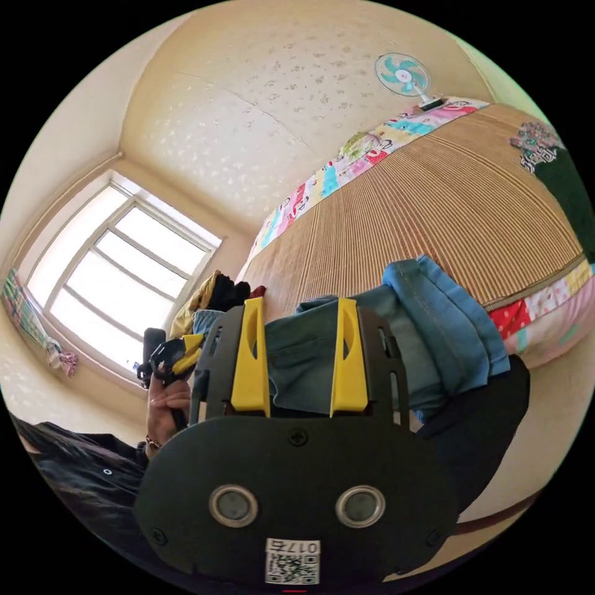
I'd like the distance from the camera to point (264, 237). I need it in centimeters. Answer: It's roughly 136 centimeters from the lens.
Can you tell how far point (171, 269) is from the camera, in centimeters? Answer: It's roughly 150 centimeters from the lens.
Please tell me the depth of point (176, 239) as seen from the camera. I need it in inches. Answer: Roughly 64 inches.
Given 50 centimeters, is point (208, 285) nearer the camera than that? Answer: No.
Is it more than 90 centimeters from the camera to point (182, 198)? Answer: Yes.
